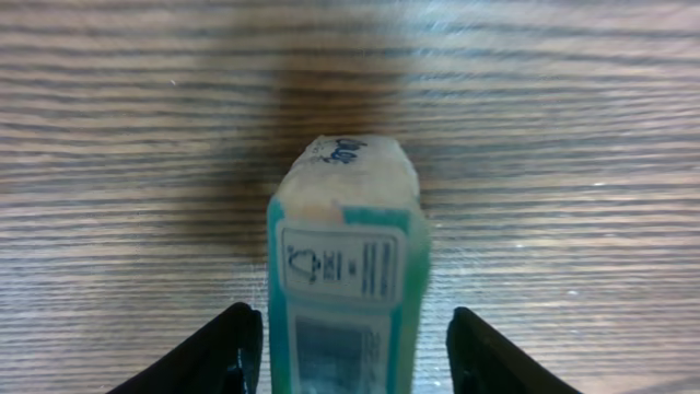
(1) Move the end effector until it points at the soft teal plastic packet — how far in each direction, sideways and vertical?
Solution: Right by 0.1 cm / up by 3.9 cm.
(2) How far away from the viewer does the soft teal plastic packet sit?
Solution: 6.1 cm.
